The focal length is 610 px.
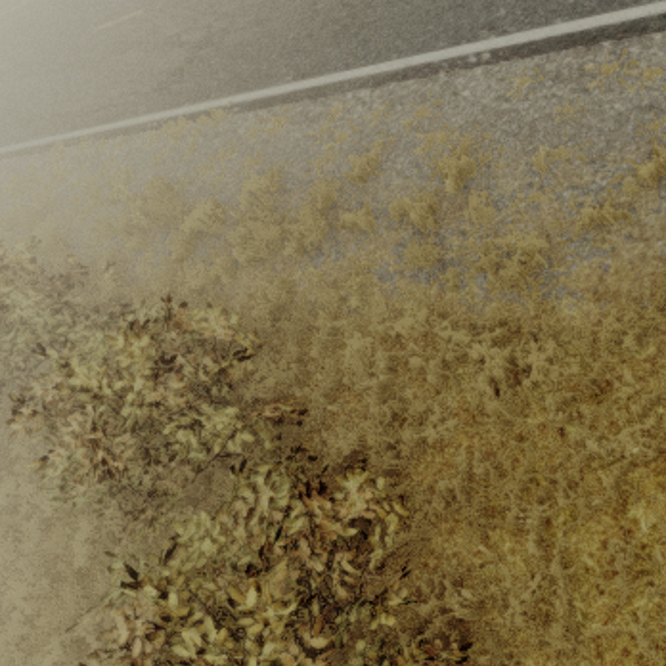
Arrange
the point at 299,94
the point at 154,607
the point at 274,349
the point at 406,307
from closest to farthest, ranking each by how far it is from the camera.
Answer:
1. the point at 154,607
2. the point at 406,307
3. the point at 274,349
4. the point at 299,94

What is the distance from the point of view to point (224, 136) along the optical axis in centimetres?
1114

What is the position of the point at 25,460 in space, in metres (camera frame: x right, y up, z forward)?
(-5.10, -2.07, 10.32)

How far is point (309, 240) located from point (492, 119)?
2900mm

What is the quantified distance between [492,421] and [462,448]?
1.38ft

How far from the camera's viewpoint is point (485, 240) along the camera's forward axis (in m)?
6.96

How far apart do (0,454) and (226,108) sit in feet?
23.9

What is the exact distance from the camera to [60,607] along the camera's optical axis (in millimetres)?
8675

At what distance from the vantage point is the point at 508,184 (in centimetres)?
732

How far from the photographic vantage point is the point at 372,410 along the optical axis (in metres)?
6.89

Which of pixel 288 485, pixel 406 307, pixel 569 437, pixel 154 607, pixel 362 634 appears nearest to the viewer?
pixel 154 607

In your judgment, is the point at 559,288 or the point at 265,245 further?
the point at 265,245

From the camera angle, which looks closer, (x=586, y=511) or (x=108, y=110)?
(x=586, y=511)

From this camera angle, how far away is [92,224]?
1221 cm

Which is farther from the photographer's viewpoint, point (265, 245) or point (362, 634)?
point (265, 245)

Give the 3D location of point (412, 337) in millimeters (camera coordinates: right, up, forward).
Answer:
(962, -33, 7477)

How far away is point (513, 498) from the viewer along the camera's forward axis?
5.88 m

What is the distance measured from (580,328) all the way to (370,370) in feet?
7.74

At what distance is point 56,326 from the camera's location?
898cm

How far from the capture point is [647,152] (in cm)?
649

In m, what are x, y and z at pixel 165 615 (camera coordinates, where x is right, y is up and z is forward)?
(-1.18, -1.96, 4.45)

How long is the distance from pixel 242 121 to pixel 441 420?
701 cm

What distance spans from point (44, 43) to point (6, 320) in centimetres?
1310
